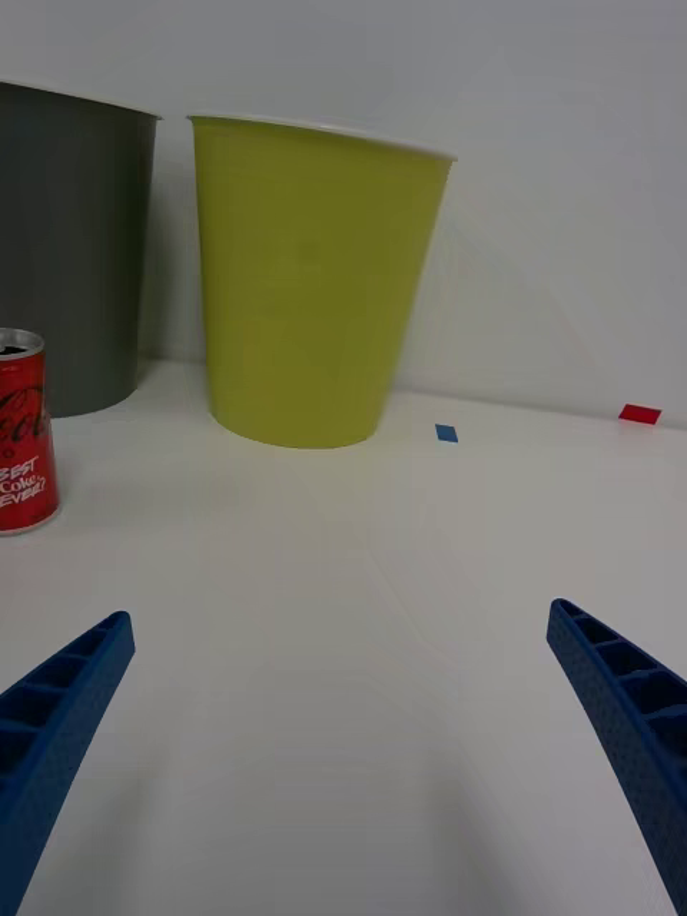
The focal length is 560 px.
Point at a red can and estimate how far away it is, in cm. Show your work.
Location: (23, 432)
Edges: (30, 332), (30, 528)
Apparent span = 528 - 332 = 196 px
Physical span ~ 10.9 cm
Distance = focal length * physical span / apparent span = 560 * 10.9 / 196 = 31.1 cm
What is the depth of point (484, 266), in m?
0.563
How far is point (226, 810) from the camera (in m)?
0.198
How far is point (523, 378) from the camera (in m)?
0.621
